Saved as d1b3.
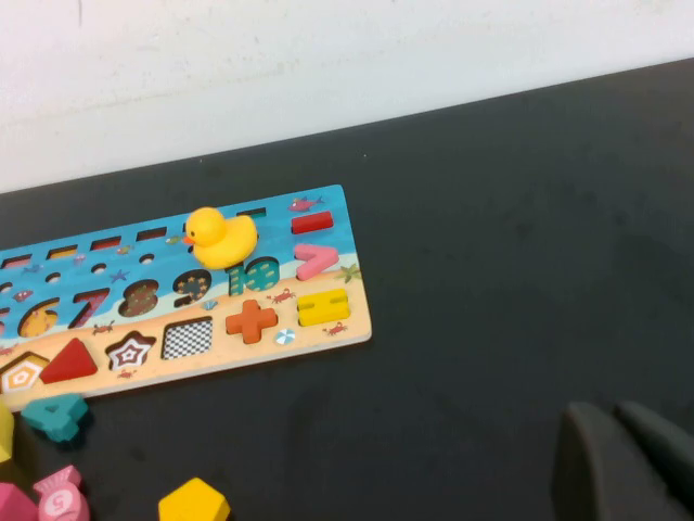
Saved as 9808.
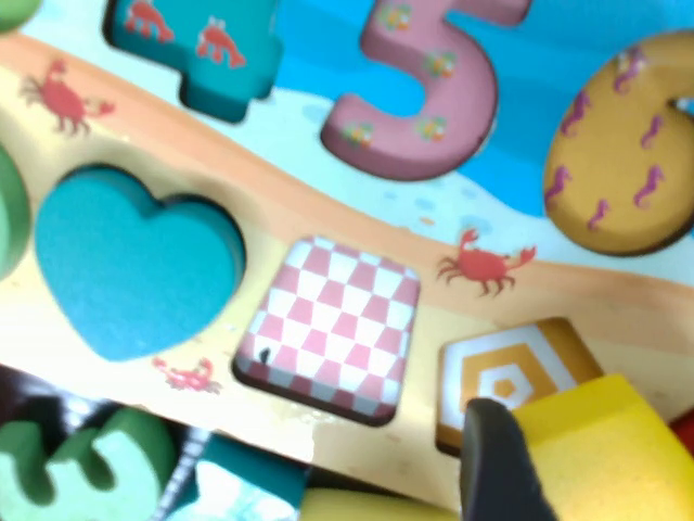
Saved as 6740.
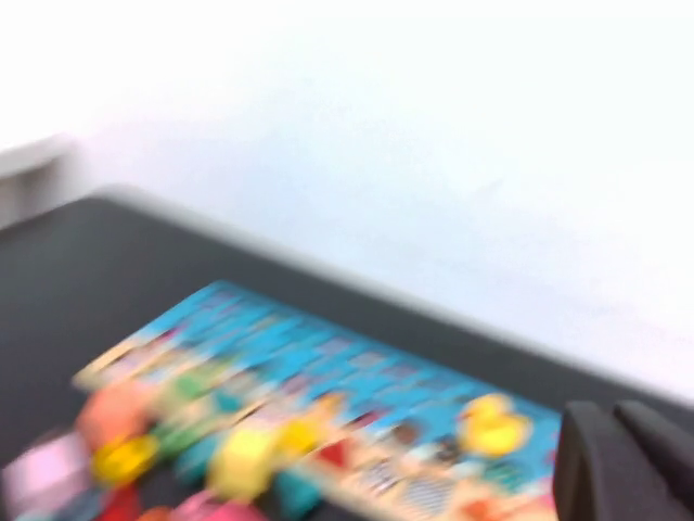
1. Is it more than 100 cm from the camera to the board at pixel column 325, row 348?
no
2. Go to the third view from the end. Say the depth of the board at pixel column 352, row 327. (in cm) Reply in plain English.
Relative to the camera, the board at pixel column 352, row 327 sits at a depth of 37.4 cm.
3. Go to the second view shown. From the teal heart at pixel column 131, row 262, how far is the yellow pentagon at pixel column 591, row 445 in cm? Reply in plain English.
A string stretched from the teal heart at pixel column 131, row 262 to the yellow pentagon at pixel column 591, row 445 would measure 7.4 cm.
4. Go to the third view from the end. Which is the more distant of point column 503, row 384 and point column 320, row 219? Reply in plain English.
Of point column 503, row 384 and point column 320, row 219, the camera is farther from point column 320, row 219.
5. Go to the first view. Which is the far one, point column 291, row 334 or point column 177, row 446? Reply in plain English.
Given point column 291, row 334 and point column 177, row 446, the farther one from the lens is point column 291, row 334.
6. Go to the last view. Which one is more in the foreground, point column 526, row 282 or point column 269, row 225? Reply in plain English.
Of the two, point column 526, row 282 and point column 269, row 225, the one nearest the camera is point column 526, row 282.
